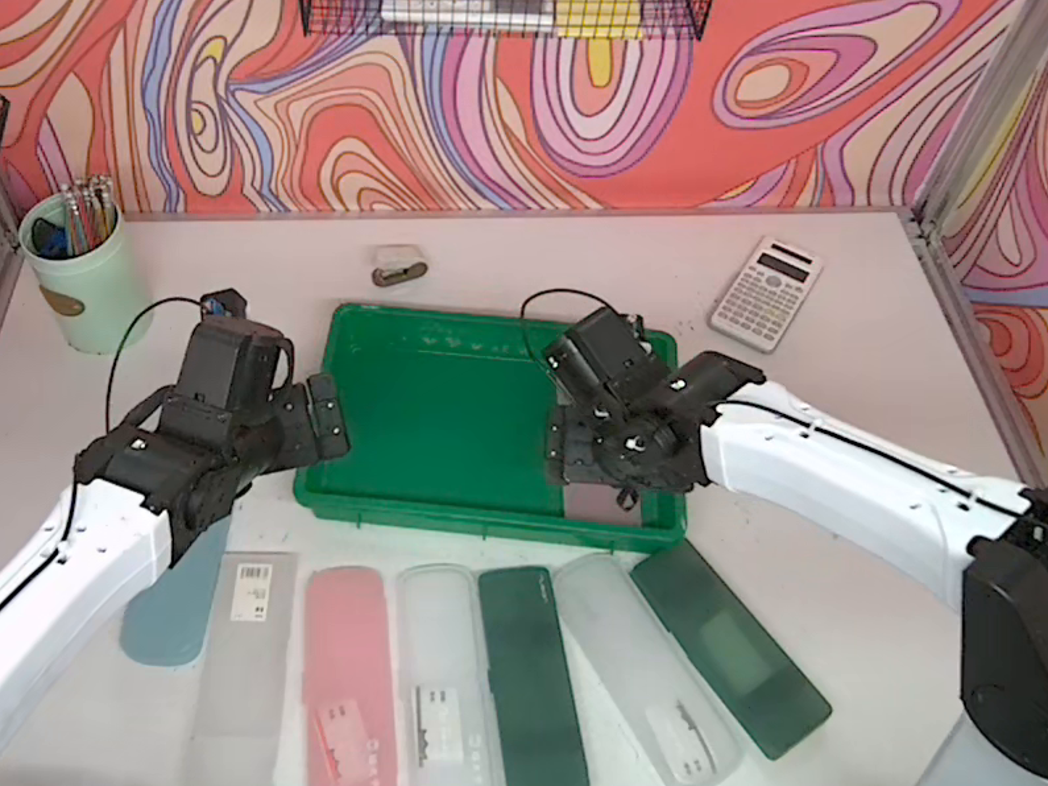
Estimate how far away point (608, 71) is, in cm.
112.1
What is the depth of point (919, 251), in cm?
121.2
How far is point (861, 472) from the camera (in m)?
0.541
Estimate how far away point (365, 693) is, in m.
0.844
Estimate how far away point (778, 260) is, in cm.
116.7
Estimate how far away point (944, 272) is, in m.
1.232
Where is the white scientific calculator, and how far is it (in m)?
(759, 303), 1.122 m
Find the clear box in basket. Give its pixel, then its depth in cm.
(525, 7), 83.8 cm
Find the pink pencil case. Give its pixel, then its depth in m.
(351, 612), 0.906 m
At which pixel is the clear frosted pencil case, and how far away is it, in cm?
(236, 743), 83.5 cm
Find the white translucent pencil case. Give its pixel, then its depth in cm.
(448, 760), 81.1 cm
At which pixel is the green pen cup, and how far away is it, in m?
(79, 253), 0.997 m
